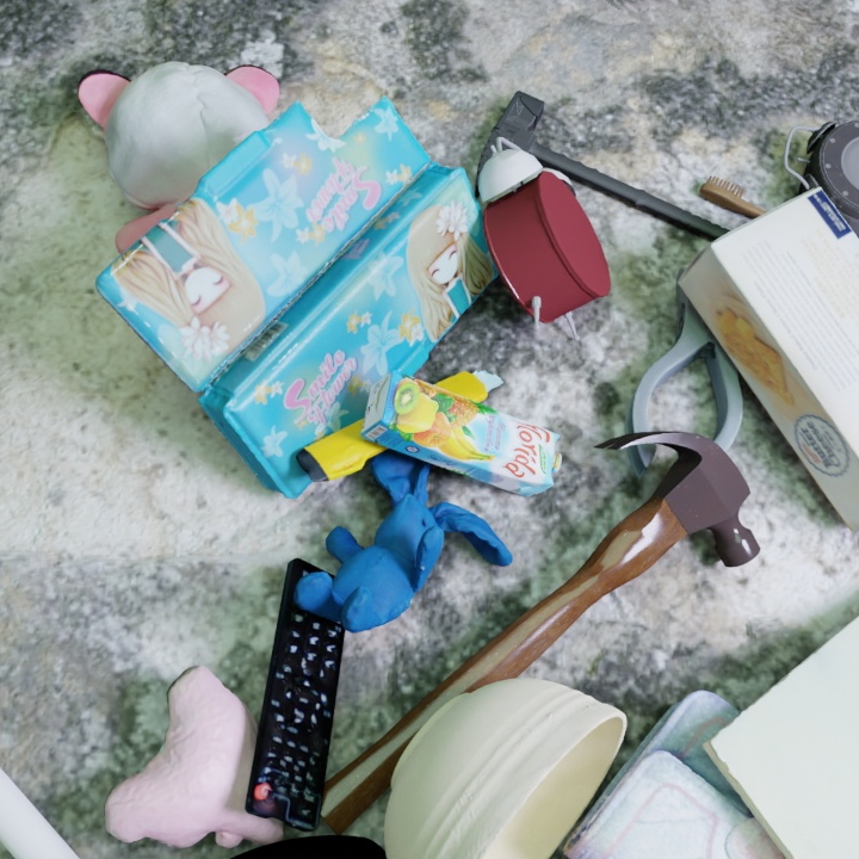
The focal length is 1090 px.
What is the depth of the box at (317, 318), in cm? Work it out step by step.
Opposite edges: (205, 410), (462, 168)
Actual size parallel to the image plane ≈ 21.8 cm
Apparent size = √((462 − 205)² + (410 − 168)²) = 353 px
Depth = focal length × actual size / apparent size = 1090 × 21.8 / 353 = 67.3 cm
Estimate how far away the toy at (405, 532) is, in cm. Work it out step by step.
Opposite edges: (426, 463), (330, 621)
Actual size parallel to the image plane ≈ 10.8 cm
Apparent size = √((426 − 330)² + (621 − 463)²) = 185 px
Depth = focal length × actual size / apparent size = 1090 × 10.8 / 185 = 63.6 cm
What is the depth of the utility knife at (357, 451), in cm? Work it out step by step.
Opposite edges: (306, 471), (499, 377)
Actual size parallel to the image plane ≈ 13.7 cm
Apparent size = √((499 − 306)² + (471 − 377)²) = 215 px
Depth = focal length × actual size / apparent size = 1090 × 13.7 / 215 = 69.5 cm
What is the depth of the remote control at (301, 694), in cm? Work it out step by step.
Opposite edges: (320, 570), (279, 820)
Actual size parallel to the image plane ≈ 14.5 cm
Apparent size = √((320 − 279)² + (820 − 570)²) = 253 px
Depth = focal length × actual size / apparent size = 1090 × 14.5 / 253 = 62.5 cm
